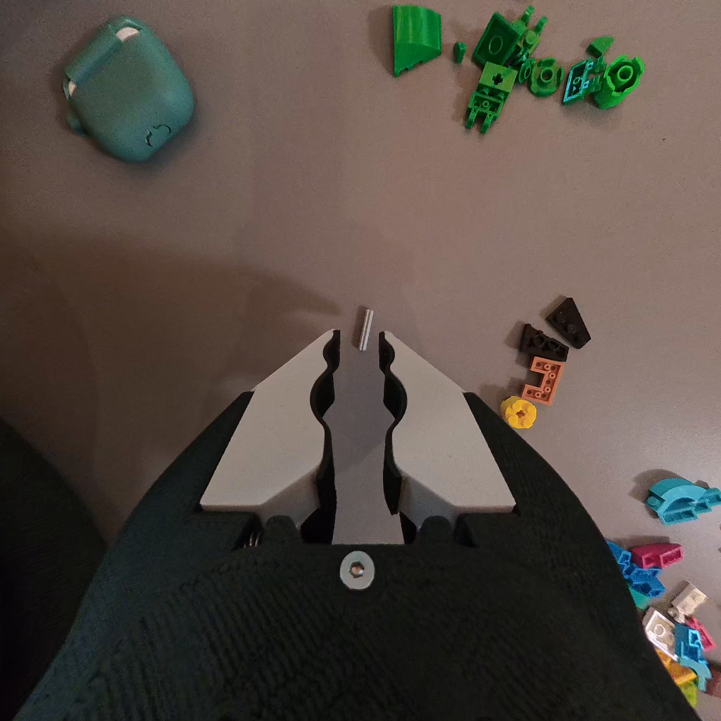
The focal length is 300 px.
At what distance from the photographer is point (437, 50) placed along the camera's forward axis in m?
0.150

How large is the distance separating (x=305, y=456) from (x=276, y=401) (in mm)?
24

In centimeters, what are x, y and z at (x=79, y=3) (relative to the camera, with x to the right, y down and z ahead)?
(-15.4, -19.5, 16.6)

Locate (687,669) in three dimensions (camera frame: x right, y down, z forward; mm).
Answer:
(189, 178, 175)

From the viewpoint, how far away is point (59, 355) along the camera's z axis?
0.636ft

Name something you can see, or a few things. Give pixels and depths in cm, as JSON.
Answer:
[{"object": "small grey pin", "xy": [365, 329], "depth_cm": 17.2}, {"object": "table", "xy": [312, 195], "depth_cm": 16.9}]

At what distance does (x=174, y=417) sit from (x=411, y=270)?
0.565 feet

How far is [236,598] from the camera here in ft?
0.154

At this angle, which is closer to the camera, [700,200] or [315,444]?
[315,444]

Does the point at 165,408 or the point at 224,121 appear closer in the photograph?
the point at 224,121

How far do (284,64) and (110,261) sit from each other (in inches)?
5.89

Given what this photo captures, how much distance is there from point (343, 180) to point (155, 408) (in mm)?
180

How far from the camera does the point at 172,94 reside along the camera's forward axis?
0.492 ft

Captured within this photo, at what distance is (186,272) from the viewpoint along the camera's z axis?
0.180m

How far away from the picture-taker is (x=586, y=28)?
14.7cm

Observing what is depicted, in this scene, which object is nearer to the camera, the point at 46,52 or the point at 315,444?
the point at 315,444

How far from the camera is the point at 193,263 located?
0.588 feet

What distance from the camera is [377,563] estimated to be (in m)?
0.051
